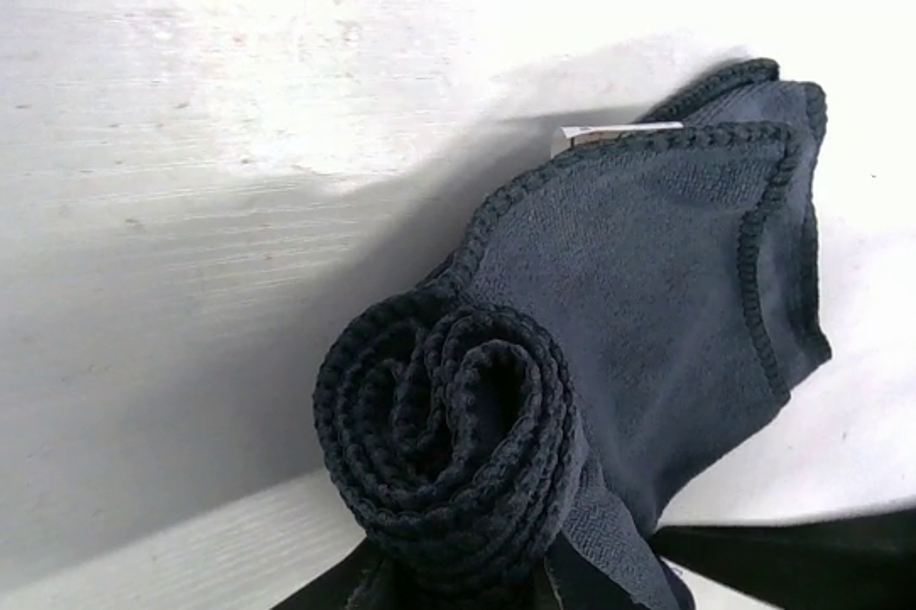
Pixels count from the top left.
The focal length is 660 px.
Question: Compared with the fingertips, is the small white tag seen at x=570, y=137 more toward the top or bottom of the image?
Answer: The small white tag seen at x=570, y=137 is nearer the top of the image than the fingertips.

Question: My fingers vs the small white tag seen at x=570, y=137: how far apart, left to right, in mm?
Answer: Taken left-right from the claw, the small white tag seen at x=570, y=137 is located 22 mm right.

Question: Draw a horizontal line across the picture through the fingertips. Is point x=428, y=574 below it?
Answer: Yes.

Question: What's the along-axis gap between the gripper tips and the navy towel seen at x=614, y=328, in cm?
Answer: In the pointing direction, the distance still to close between the jaws and the navy towel seen at x=614, y=328 is 5.1 cm.

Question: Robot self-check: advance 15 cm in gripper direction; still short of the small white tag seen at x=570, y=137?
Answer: No.

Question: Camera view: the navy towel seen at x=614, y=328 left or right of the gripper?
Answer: Relative to my fingers, the navy towel seen at x=614, y=328 is on my right.

